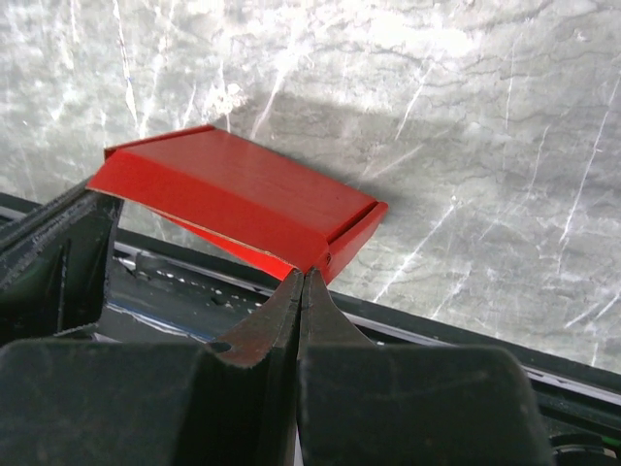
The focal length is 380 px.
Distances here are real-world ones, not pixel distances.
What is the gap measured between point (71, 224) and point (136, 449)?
0.186 meters

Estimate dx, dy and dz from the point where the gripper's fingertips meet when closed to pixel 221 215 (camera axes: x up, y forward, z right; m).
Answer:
(0.026, 0.024, -0.038)

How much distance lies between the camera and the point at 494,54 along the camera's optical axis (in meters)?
0.180

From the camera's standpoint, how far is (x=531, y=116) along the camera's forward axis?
18.6 centimetres

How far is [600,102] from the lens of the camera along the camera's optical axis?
0.174 m

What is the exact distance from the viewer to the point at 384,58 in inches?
7.81

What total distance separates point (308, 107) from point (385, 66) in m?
0.051

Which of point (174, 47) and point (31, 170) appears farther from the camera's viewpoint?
point (31, 170)

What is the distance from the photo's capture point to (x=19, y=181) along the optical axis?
1.192 ft

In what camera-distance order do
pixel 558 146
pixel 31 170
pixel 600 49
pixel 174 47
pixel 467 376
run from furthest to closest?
1. pixel 31 170
2. pixel 174 47
3. pixel 558 146
4. pixel 600 49
5. pixel 467 376

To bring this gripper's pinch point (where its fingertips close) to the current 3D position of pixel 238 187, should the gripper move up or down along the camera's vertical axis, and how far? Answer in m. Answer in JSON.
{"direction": "up", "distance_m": 0.039}

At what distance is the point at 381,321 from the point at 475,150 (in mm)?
141

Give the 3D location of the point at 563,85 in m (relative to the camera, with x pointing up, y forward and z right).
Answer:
(0.067, 0.176, 0.114)

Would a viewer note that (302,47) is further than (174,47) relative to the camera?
No

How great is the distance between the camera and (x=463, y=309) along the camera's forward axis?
249 mm

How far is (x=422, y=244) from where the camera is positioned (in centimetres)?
23.9

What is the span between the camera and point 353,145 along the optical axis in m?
0.226

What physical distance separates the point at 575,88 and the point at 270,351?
187 millimetres

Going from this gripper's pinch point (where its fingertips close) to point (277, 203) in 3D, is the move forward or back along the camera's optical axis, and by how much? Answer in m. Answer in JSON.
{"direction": "forward", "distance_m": 0.034}

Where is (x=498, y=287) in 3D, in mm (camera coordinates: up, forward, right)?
(-35, 234, 111)

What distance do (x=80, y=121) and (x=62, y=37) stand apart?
6.0cm

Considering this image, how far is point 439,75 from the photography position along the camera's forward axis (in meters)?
0.193

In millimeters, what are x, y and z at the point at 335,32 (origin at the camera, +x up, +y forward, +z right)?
(105, 201, 9)

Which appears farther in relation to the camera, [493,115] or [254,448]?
[493,115]

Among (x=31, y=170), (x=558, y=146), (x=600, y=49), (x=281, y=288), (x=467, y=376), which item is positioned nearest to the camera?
(x=467, y=376)

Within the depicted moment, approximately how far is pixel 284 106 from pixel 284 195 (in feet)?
0.224

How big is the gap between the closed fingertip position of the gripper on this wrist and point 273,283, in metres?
0.161
